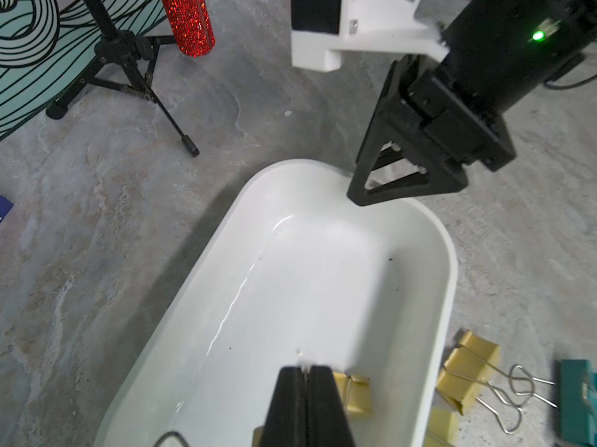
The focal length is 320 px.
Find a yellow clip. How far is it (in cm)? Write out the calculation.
Position in the image: (460, 390)
Endpoints: (447, 401), (486, 340)
Size in pixels = √((486 − 447)² + (401 − 340)²) = 72 px
Actual size ≈ 5.2 cm
Depth = focal length × actual size ÷ size in pixels = 320 × 5.2 ÷ 72 = 23.1 cm
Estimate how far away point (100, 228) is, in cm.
31.0
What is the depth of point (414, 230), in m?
0.253
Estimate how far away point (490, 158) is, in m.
0.173
